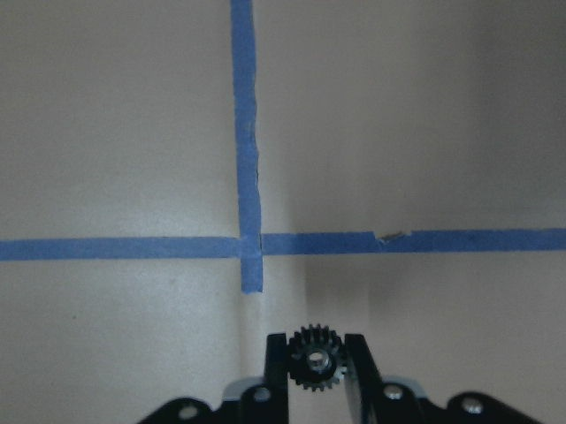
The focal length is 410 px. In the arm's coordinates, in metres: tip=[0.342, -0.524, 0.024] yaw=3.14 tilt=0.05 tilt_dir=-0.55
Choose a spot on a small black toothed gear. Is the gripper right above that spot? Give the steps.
Small black toothed gear: at (317, 352)
Going straight down, the gripper lands at: (315, 359)
Gap right in the picture ~ 0.001 m
Gap up in the picture ~ 0.007 m
Picture right, in the arm's axes = (cos(yaw), sin(yaw)) = (cos(3.14), sin(3.14)) = (-1.000, 0.002)
Picture up, in the arm's axes = (-sin(yaw), cos(yaw)) = (-0.002, -1.000)
Move = gap right * picture right + gap up * picture up = 0.001 * (-1.000, 0.002) + 0.007 * (-0.002, -1.000) = (-0.001, -0.007) m
Goal = tip + move = (0.342, -0.524) + (-0.001, -0.007) = (0.341, -0.531) m
Distance to move = sqrt((-0.001)**2 + (-0.007)**2) = 0.007 m
Lined up (within 0.02 m)? 0.007 < 0.02, so yes
